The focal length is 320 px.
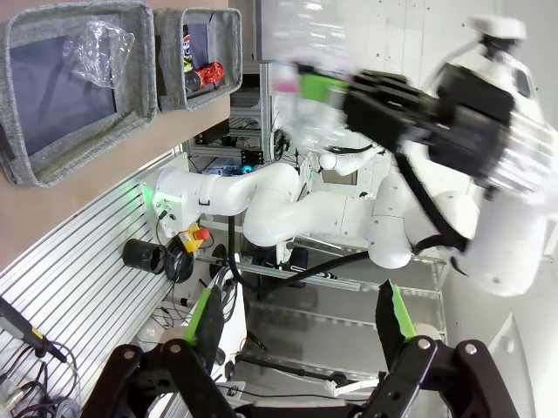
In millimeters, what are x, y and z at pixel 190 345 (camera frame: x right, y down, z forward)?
(-33, 46, 103)

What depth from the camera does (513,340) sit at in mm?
1804

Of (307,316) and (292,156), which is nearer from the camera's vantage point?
(292,156)

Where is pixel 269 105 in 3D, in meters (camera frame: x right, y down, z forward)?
(-0.076, -0.625, 1.736)

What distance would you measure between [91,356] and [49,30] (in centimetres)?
74.1

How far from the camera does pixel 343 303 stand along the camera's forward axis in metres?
3.34

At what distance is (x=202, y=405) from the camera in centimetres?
7.7

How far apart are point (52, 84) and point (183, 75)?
0.859 feet

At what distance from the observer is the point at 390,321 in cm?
11.9

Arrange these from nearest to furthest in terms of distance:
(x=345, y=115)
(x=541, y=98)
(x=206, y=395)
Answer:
(x=206, y=395)
(x=345, y=115)
(x=541, y=98)

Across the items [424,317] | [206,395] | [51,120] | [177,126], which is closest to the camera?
[206,395]

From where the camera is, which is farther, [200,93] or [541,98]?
[541,98]

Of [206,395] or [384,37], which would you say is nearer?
[206,395]

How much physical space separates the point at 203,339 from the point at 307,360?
3.08 metres

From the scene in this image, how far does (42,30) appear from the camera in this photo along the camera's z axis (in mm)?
285

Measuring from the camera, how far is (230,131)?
2.51 metres

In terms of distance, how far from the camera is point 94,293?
26.43 inches

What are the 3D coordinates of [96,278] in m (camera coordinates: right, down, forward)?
(-0.459, 0.155, 0.674)

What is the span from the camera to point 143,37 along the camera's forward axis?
44.0 cm

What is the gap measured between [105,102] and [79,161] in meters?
0.16

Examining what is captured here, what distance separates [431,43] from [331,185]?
196.0 centimetres

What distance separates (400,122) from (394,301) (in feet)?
0.44

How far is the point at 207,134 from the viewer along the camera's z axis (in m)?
2.20
